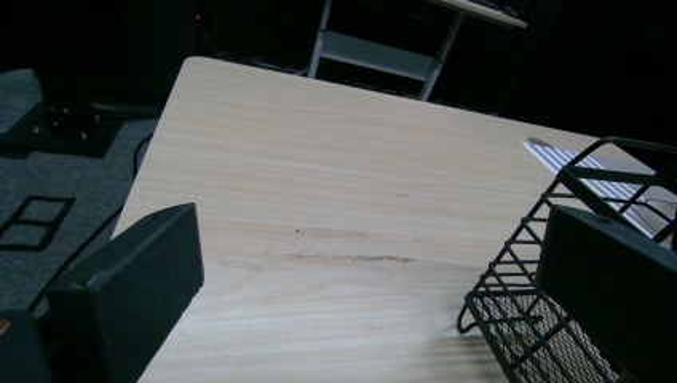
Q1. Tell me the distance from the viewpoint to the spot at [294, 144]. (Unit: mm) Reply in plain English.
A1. It's roughly 354 mm from the lens.

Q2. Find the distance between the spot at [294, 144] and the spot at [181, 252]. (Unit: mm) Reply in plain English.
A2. About 287 mm.

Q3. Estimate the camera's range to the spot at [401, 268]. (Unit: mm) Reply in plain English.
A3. It's roughly 257 mm from the lens.

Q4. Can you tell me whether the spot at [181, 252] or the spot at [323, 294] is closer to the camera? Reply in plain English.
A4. The spot at [181, 252] sits closer.

